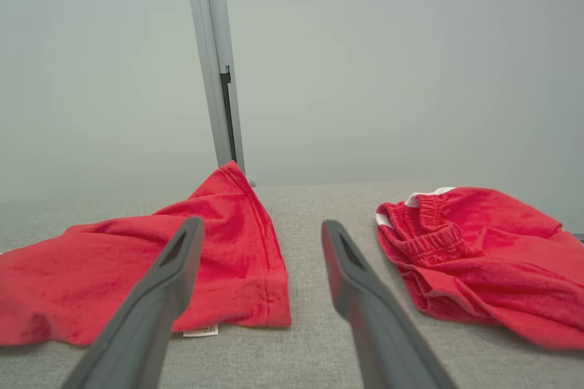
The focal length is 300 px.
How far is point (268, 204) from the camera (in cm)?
39.3
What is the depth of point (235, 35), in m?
0.595
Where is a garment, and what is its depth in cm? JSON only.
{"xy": [30, 295], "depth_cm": 21.7}
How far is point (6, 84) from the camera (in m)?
0.667
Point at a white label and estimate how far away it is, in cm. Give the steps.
Pixel: (210, 330)
Endpoints: (184, 337), (217, 329)
Size in pixels = sqrt((217 - 184)^2 + (337 - 329)^2) = 34 px
Physical size ≈ 2.5 cm
Depth = focal length * physical size / size in pixels = 300 * 2.5 / 34 = 22.1 cm
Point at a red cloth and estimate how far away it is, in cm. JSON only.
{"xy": [496, 268], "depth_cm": 20.6}
